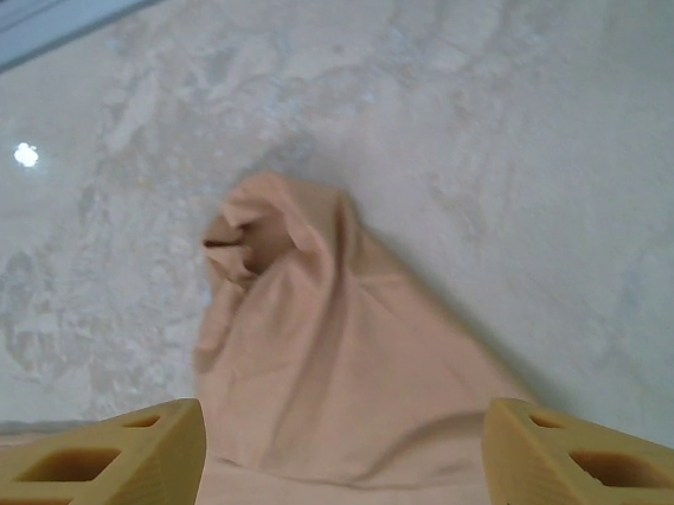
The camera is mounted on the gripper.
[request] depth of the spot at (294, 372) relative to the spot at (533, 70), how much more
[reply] About 0.031 metres.
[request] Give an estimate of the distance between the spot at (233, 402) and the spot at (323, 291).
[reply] Roughly 0.073 metres.
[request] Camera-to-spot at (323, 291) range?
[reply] 0.196 metres or so.
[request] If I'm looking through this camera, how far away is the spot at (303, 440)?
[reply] Around 0.223 metres.
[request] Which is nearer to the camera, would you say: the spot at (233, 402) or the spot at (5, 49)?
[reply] The spot at (233, 402) is closer to the camera.
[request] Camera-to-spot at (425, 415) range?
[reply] 0.200 metres, roughly.
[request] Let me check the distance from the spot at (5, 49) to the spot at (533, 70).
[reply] roughly 0.314 metres
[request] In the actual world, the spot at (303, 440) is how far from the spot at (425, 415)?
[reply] 0.062 metres or so.
